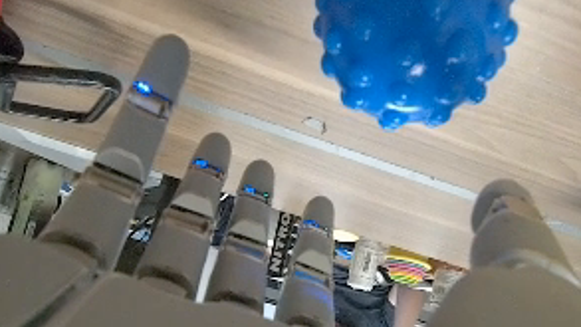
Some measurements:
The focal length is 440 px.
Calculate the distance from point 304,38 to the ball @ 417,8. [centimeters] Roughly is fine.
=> My estimate is 11 cm.
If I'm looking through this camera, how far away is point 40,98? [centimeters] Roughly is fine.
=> Roughly 43 cm.
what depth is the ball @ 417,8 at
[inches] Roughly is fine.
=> It's about 5 in away.
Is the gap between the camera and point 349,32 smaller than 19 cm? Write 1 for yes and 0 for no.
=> 1
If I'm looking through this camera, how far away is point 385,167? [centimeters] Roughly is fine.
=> Roughly 35 cm from the viewpoint.
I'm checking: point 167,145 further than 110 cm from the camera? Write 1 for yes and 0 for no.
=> 0
